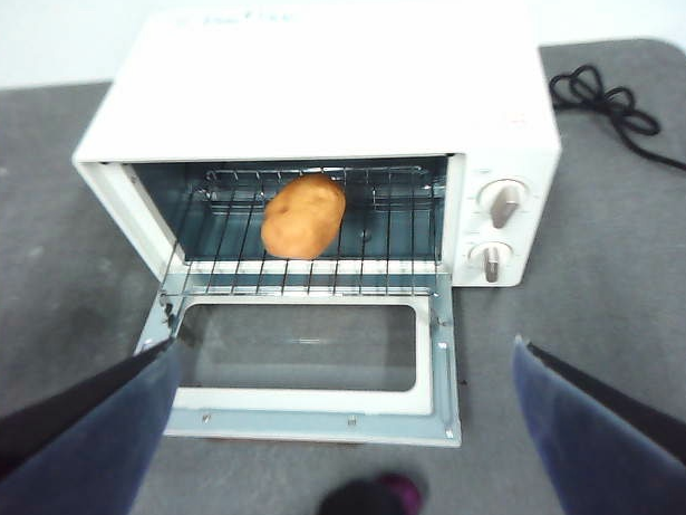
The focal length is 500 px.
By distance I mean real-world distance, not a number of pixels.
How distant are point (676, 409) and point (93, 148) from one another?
0.525 metres

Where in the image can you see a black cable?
(604,97)

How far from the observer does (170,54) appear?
0.456 m

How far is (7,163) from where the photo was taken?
705 mm

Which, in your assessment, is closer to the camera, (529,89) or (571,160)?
(529,89)

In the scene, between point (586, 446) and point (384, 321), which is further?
point (384, 321)

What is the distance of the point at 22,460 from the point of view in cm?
7.5

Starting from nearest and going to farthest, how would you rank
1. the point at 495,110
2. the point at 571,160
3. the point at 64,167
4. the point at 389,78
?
the point at 495,110 → the point at 389,78 → the point at 571,160 → the point at 64,167

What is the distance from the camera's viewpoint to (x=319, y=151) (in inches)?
14.25

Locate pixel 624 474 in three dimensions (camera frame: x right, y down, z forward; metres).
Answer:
(0.050, 0.039, 0.089)

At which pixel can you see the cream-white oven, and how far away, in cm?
(324,76), 41.5 cm

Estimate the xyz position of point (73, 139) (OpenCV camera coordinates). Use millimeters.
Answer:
(-383, -168, 726)

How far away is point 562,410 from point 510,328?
1.321 ft

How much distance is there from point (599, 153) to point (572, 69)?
0.176 metres

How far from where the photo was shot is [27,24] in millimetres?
726

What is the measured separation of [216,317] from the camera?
52.8 centimetres

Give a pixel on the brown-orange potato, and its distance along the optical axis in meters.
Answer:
(303, 217), 0.422 meters

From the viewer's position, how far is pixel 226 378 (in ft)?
1.599

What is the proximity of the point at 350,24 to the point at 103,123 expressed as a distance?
232 millimetres

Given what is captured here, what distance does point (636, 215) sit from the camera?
1.836ft
